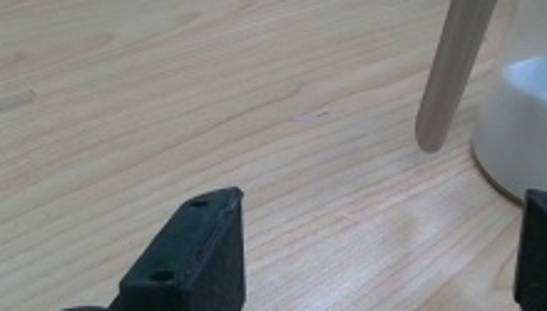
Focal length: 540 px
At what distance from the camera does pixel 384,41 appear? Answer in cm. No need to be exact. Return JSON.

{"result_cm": 30}

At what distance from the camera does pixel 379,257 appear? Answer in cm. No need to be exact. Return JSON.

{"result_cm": 17}

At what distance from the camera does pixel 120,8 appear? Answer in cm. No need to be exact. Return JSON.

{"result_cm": 31}

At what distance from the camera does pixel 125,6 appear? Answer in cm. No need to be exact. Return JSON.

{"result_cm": 32}

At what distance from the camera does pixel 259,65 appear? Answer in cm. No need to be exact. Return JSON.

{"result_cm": 27}

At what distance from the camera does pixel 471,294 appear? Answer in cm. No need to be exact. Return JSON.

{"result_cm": 16}

